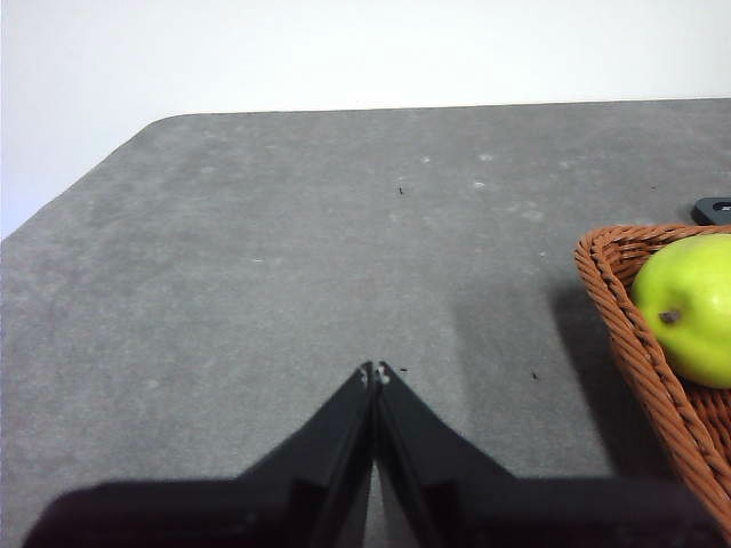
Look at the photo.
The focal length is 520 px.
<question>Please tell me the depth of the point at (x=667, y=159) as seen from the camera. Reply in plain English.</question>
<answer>Looks like 544 millimeters.</answer>
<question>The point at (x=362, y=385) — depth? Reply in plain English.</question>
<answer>115 millimeters.</answer>
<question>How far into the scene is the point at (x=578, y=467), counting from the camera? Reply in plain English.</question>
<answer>Looks like 241 millimeters.</answer>
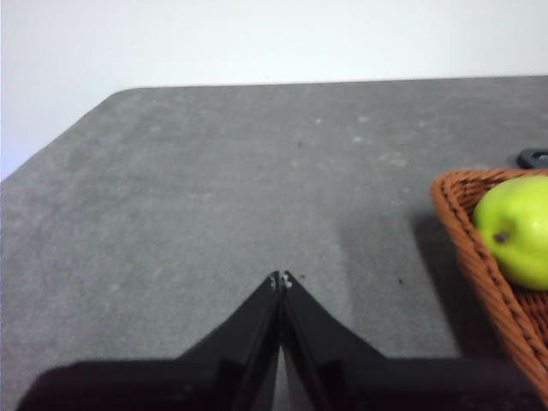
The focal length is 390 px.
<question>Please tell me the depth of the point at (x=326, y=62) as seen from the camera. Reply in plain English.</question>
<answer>Looks like 716 millimeters.</answer>
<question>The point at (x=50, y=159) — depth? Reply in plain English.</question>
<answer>491 millimeters.</answer>
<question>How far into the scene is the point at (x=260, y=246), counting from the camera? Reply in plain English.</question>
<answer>Looks like 332 millimeters.</answer>
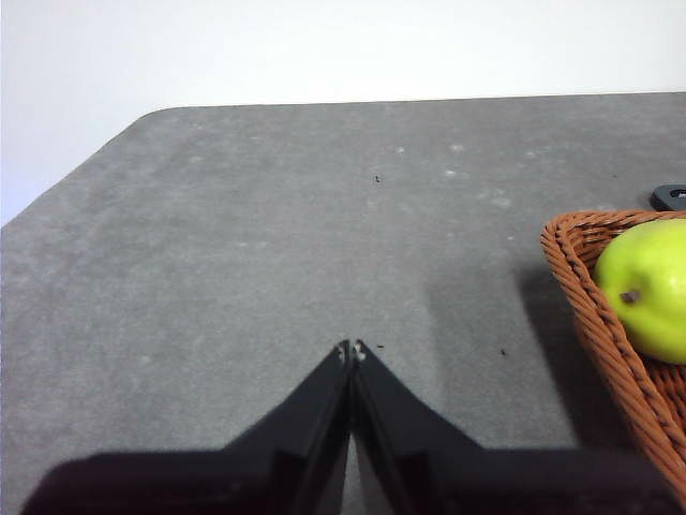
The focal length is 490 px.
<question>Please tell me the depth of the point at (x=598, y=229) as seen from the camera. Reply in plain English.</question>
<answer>Looks like 293 millimeters.</answer>
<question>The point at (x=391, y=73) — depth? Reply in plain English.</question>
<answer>713 millimeters.</answer>
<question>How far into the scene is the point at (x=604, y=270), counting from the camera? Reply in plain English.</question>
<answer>Looks like 249 millimeters.</answer>
